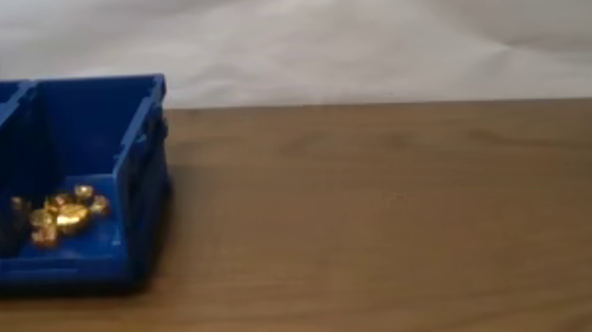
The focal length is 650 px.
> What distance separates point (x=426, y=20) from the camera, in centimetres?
about 56.2 cm
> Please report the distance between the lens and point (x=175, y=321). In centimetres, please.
about 35.9 cm
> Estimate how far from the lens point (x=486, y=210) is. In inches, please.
about 17.8 in
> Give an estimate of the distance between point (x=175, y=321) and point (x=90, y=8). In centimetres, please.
about 31.1 cm
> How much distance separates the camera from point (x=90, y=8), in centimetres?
about 55.2 cm
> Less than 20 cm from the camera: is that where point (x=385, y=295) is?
no
